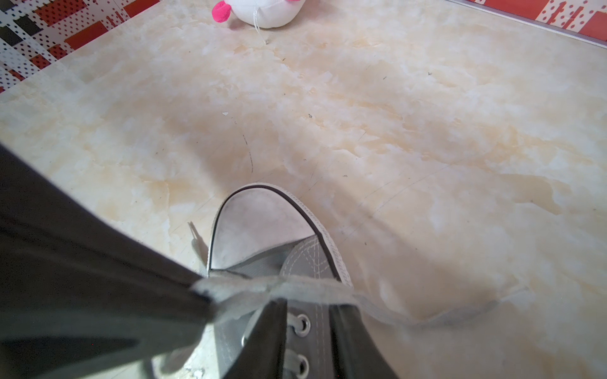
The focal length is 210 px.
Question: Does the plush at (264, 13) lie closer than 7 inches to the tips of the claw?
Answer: no

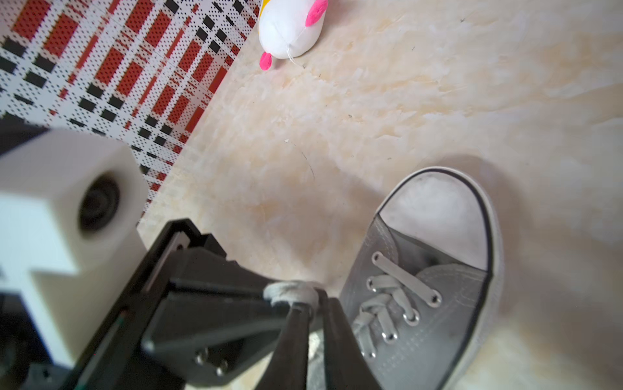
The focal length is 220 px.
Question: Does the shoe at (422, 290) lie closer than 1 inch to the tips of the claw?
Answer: no

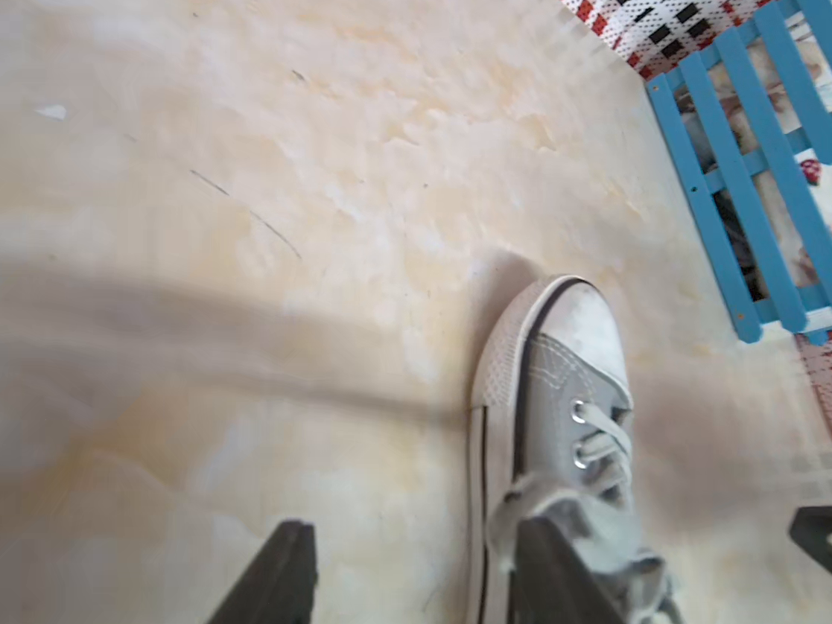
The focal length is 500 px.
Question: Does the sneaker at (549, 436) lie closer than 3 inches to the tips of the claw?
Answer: no

